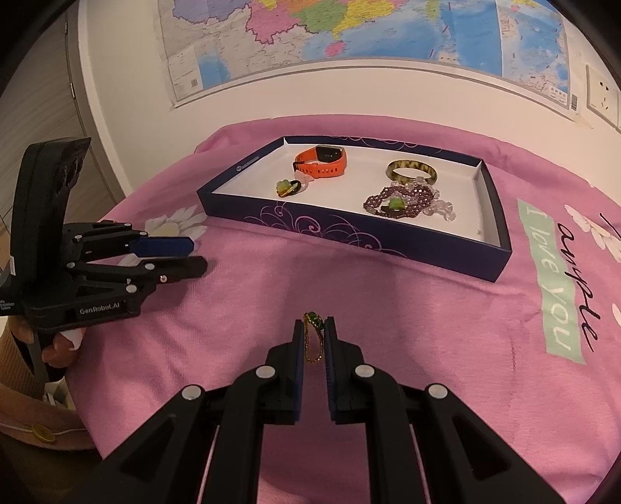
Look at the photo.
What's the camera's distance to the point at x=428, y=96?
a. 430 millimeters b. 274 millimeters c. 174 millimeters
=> b
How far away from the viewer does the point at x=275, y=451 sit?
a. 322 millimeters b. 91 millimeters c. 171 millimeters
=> b
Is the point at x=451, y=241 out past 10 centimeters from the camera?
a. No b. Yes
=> b
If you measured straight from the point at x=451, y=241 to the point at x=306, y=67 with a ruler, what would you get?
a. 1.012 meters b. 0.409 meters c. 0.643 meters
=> b
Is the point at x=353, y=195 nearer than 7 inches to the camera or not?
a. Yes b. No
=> b
